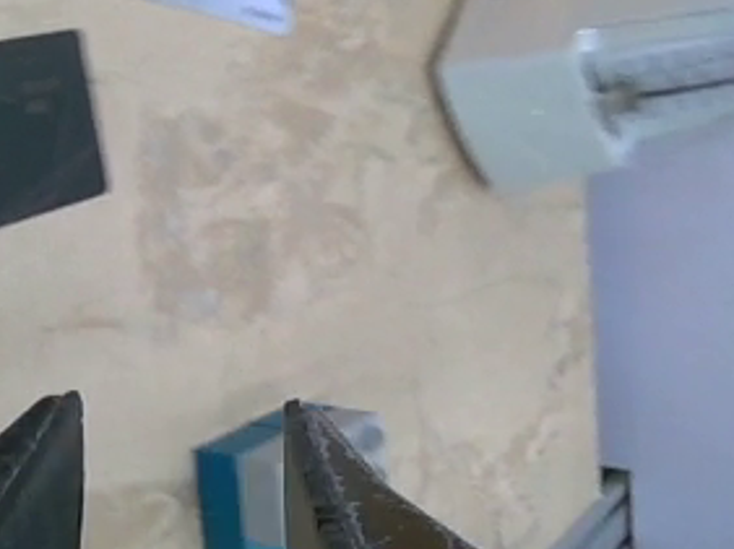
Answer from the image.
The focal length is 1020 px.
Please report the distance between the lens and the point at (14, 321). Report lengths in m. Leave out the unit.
0.296
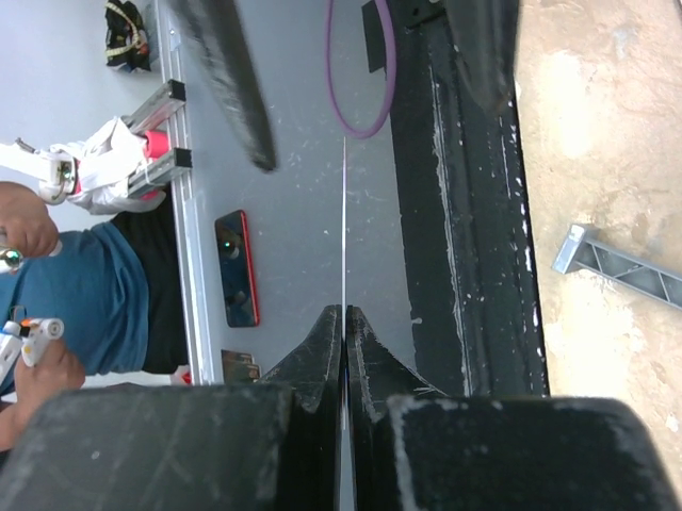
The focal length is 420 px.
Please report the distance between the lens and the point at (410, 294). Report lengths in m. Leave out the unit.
0.378
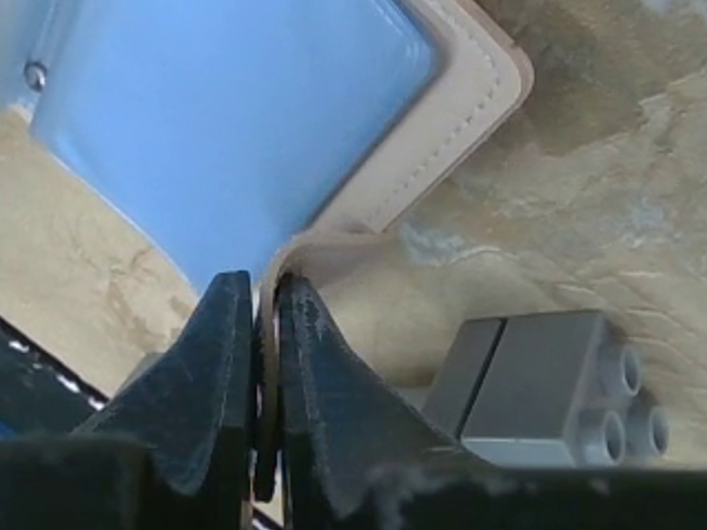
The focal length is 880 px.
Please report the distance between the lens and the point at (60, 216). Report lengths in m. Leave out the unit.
0.223
